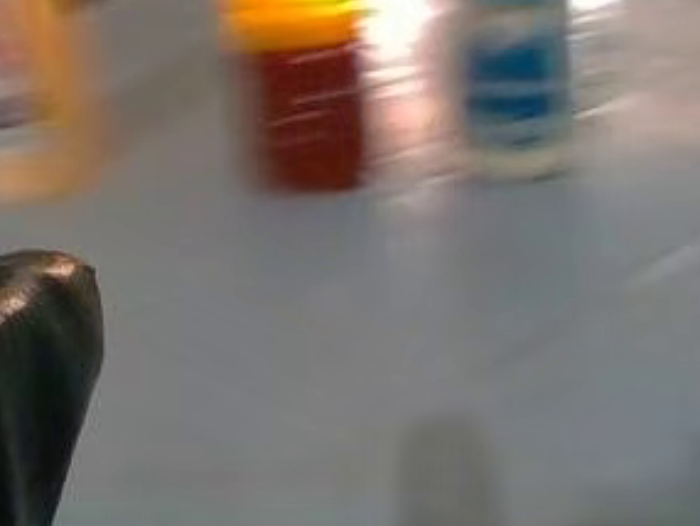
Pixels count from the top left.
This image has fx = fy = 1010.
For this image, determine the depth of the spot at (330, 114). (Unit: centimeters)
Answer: About 40.6 centimeters.
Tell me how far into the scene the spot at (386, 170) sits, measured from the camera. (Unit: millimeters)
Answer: Somewhere near 429 millimeters.
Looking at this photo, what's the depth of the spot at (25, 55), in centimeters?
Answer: 41.1 centimeters from the camera.
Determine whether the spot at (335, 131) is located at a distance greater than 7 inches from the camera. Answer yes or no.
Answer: Yes.
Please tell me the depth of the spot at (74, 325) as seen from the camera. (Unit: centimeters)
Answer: 9.4 centimeters from the camera.
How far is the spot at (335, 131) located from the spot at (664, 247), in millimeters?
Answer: Just about 139 millimeters.
